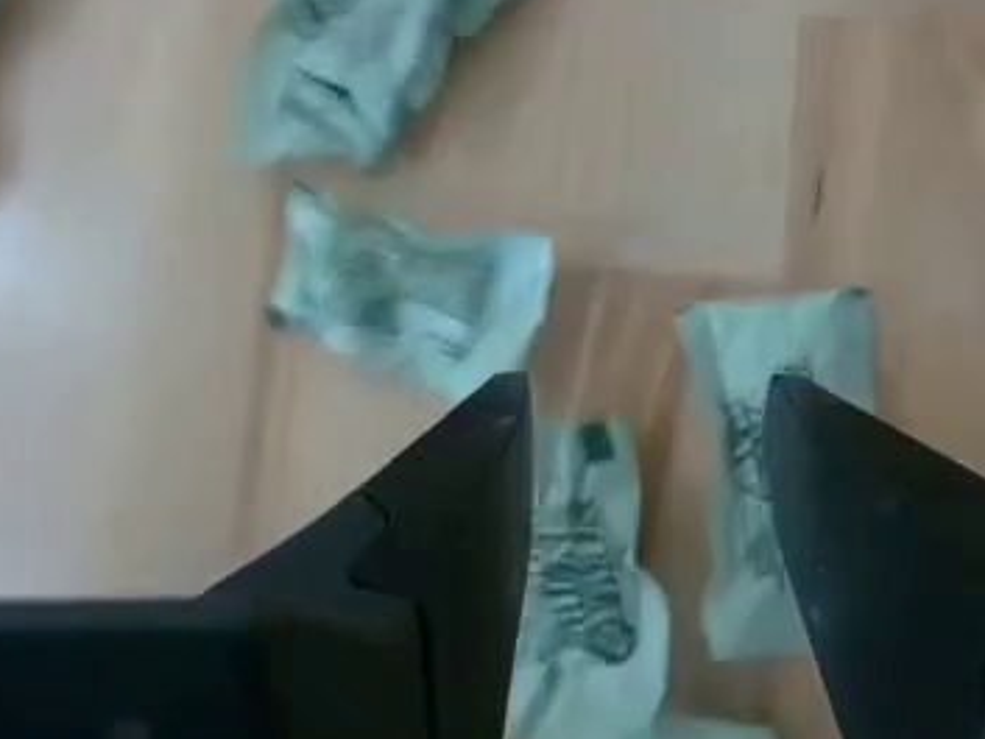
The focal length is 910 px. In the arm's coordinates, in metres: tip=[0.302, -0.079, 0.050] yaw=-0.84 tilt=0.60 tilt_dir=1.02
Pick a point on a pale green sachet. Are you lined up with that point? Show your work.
Pale green sachet: pixel (414, 302)
Going straight down, the gripper lands at: (684, 429)
Error right in the picture ≈ -0.049 m
Error up in the picture ≈ 0.024 m
Picture right, in the arm's axes = (cos(yaw), sin(yaw)) = (cos(-0.84), sin(-0.84)) = (0.667, -0.745)
Picture up, in the arm's axes = (-sin(yaw), cos(yaw)) = (0.745, 0.667)
Move = error right × picture right + error up × picture up = -0.049 × (0.667, -0.745) + 0.024 × (0.745, 0.667) = (-0.015, 0.053) m
Target = tip + move = (0.302, -0.079) + (-0.015, 0.053) = (0.287, -0.026) m
Distance to move = √((-0.015)² + 0.053²) = 0.055 m
Lined up (within 0.02 m)? 0.055 ≥ 0.02, so no
